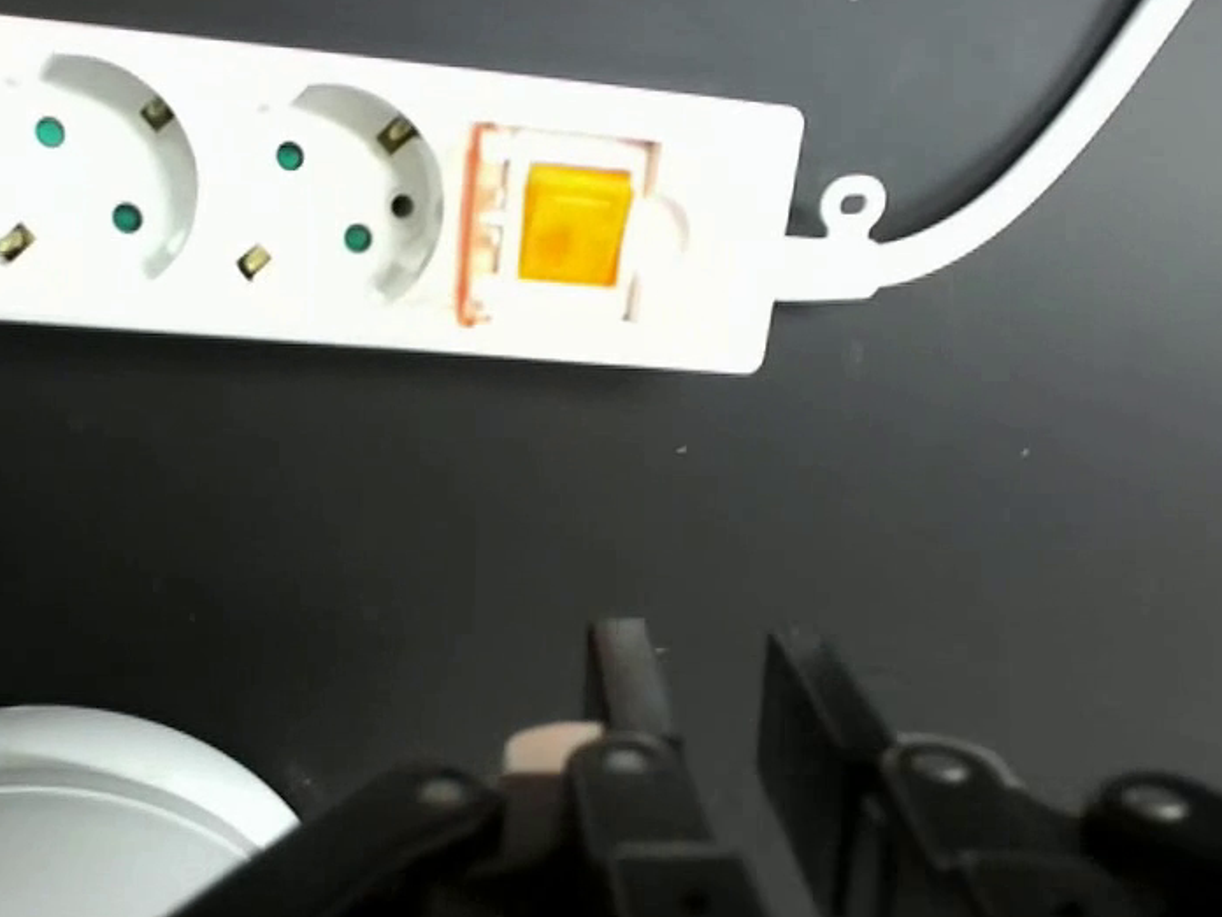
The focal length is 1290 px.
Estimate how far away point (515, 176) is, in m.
0.235
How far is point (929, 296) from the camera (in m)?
0.290
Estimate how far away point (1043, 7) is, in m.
0.273
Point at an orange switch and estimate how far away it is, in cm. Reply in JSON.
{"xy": [573, 197], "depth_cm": 23.6}
